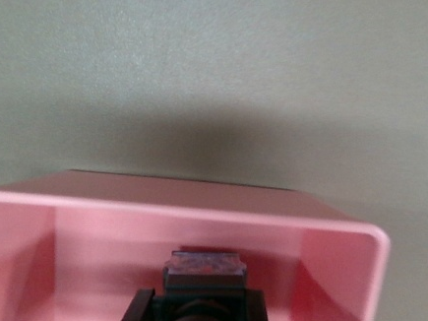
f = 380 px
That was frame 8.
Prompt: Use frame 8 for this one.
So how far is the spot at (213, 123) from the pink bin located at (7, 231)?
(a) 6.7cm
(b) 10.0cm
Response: (b)

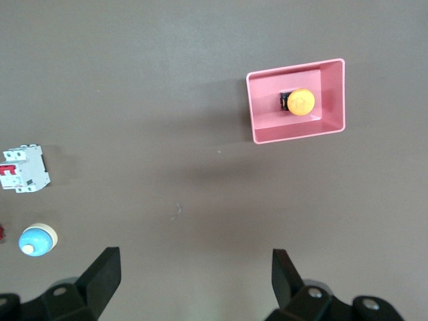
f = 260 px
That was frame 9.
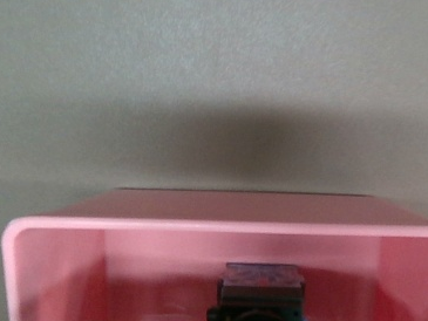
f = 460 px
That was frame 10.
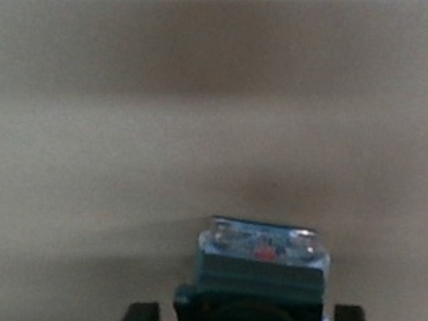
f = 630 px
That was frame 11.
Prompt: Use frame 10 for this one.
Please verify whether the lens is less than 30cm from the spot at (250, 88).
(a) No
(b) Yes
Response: (b)

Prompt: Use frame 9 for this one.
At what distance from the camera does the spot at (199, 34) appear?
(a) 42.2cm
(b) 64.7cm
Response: (a)

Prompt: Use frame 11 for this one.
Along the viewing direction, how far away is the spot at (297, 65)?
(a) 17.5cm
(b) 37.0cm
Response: (a)

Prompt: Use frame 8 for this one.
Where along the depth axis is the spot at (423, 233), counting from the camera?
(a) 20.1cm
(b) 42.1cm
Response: (a)

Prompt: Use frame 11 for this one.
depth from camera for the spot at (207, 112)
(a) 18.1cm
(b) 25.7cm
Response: (a)

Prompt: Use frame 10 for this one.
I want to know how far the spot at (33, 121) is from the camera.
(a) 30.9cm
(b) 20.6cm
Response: (b)

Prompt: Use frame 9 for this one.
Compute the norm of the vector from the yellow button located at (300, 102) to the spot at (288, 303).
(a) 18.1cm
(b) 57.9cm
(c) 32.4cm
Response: (c)

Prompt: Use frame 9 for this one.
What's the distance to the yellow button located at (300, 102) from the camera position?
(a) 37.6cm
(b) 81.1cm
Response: (a)

